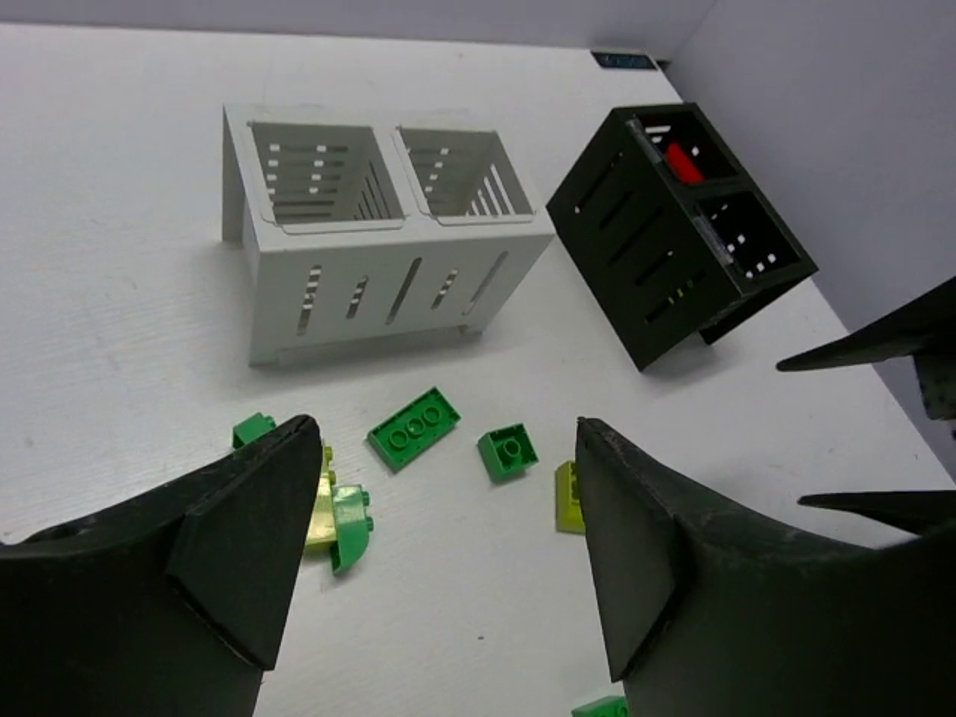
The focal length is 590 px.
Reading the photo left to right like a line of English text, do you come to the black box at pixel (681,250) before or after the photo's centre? after
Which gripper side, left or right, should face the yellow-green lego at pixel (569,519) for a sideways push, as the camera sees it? right
